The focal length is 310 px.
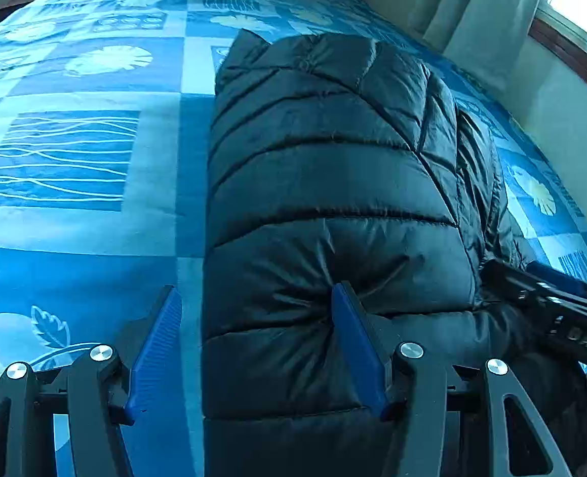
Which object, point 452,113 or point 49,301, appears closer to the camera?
point 49,301

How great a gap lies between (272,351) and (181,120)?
11.01 inches

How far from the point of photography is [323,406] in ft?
0.332

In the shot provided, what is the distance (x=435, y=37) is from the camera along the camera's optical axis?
76.8cm

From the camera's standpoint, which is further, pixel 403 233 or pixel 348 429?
pixel 403 233

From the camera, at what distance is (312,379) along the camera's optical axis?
0.106m

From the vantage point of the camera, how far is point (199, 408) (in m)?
0.159

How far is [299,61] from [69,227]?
213 millimetres

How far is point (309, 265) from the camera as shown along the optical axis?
0.123 m

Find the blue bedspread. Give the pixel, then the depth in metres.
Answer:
(51, 158), 0.217 metres

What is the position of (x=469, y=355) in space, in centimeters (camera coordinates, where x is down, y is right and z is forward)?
(5.4, 8.1, 11.8)

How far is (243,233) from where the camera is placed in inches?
5.34

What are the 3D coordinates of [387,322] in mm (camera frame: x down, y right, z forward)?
(27, 30, 92)

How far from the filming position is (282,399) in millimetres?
102

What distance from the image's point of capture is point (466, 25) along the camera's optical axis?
60.3cm

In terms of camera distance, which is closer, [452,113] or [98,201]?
[452,113]

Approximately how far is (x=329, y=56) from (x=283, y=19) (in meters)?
0.618

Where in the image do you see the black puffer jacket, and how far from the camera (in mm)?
(330, 189), 136 mm

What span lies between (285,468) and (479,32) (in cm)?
95.8
